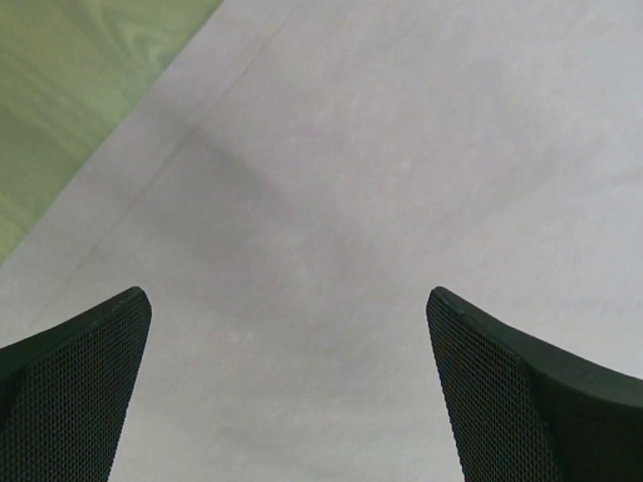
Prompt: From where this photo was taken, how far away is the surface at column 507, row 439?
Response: 9.2 cm.

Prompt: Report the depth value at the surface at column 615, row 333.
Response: 27.7 cm.

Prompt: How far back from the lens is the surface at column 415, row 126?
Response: 23.6 cm.

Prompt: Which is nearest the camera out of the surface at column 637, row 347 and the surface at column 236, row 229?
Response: The surface at column 236, row 229.

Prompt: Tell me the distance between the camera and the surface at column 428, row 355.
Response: 25.5 cm.

